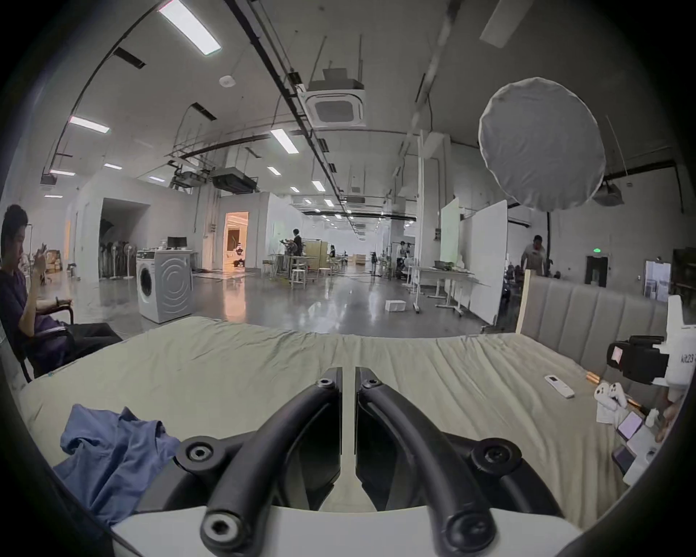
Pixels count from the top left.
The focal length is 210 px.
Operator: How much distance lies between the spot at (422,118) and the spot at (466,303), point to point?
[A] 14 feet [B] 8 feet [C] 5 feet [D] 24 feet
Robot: A
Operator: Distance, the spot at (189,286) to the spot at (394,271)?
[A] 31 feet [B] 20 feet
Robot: B
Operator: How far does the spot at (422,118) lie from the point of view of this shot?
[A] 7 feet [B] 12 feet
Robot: B
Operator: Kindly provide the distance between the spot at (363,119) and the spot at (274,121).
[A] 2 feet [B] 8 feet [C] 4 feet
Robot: B
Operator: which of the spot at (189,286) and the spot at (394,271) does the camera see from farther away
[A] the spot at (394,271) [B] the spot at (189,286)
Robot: A
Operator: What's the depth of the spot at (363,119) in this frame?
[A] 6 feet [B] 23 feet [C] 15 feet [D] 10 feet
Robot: D
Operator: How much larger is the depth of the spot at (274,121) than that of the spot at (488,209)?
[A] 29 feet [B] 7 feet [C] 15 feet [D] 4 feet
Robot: D
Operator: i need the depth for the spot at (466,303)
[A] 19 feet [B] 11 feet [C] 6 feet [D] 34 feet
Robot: B
